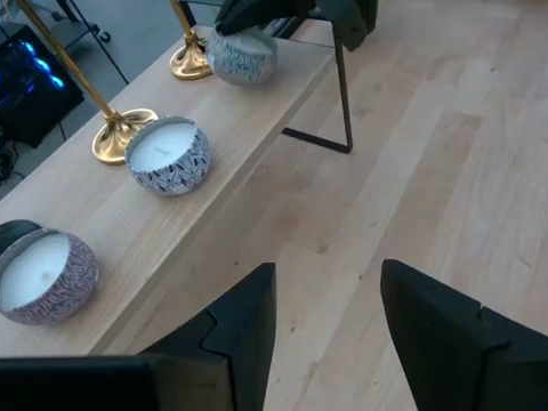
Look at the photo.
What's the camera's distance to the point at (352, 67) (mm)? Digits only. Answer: 565
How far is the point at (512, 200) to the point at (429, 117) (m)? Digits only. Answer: 0.153
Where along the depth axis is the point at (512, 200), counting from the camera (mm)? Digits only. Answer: 374
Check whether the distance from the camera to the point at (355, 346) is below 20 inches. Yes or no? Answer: Yes
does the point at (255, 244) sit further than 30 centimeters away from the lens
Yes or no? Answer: Yes
